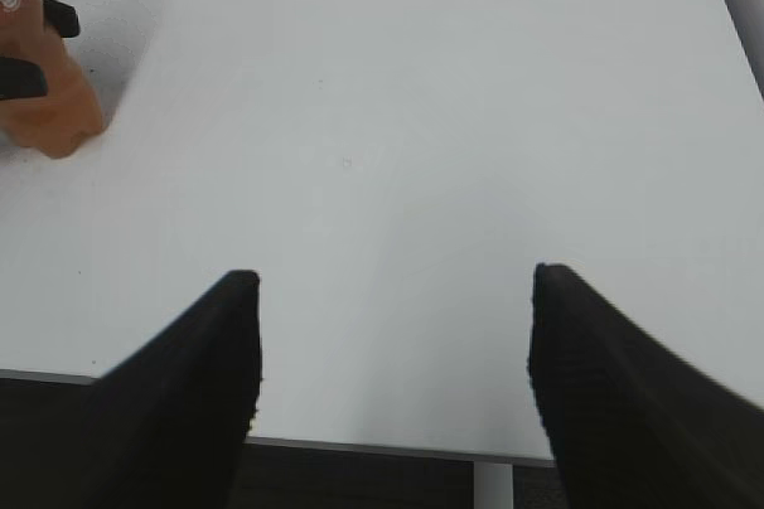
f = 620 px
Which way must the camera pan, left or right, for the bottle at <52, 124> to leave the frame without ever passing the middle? right
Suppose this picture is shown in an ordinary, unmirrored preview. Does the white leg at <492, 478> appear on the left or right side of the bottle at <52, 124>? right
